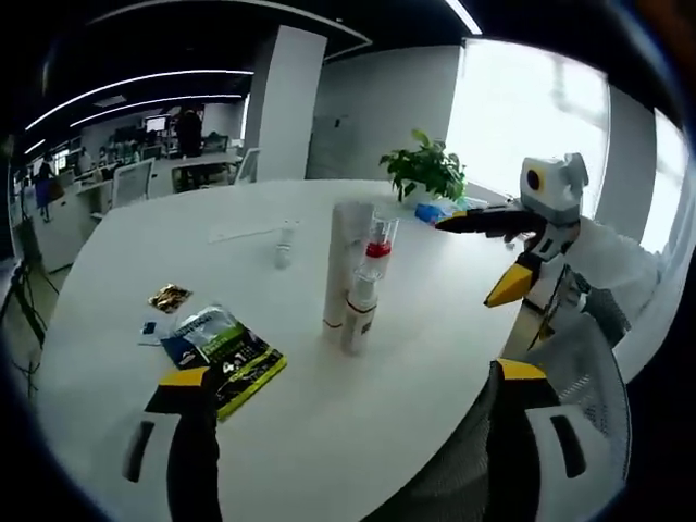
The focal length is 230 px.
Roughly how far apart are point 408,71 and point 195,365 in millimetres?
3354

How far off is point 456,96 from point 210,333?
2.88m

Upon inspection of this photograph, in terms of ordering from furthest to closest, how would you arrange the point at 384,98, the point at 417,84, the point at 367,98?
the point at 367,98, the point at 384,98, the point at 417,84

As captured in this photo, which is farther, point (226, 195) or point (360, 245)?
point (226, 195)

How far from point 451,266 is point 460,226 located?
315 millimetres

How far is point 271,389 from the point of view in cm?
21.7

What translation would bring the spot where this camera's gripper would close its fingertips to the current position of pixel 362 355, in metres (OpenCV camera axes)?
(0.017, 0.075, 0.161)

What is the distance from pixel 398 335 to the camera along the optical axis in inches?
12.83

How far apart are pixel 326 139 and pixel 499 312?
3.84 meters

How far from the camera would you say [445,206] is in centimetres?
82.3

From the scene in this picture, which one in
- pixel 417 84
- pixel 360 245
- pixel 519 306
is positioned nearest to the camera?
pixel 360 245

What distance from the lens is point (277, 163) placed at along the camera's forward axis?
2738mm

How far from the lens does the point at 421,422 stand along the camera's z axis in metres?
0.20

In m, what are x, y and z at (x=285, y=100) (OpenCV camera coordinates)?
(-0.846, -2.027, 2.317)

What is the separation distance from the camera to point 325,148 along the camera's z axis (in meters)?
3.57

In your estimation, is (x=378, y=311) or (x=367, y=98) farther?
(x=367, y=98)

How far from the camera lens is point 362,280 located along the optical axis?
9.09 inches

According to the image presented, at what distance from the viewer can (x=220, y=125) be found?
4.23 m

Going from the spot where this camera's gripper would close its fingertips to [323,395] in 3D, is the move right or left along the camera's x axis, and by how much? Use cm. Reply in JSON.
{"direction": "left", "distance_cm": 2.9}

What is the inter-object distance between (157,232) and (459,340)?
2.527 feet

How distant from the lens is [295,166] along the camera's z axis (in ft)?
9.62

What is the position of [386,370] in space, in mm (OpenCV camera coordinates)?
(44, 141, 268)

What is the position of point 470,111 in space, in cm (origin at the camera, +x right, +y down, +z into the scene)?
(129.6, -162.9, 188.1)

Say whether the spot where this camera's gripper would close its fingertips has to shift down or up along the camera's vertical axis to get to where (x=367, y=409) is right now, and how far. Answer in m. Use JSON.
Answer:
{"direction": "down", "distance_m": 0.115}

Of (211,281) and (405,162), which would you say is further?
(405,162)

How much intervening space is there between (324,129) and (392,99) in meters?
1.43

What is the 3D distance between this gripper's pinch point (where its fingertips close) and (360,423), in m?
0.14
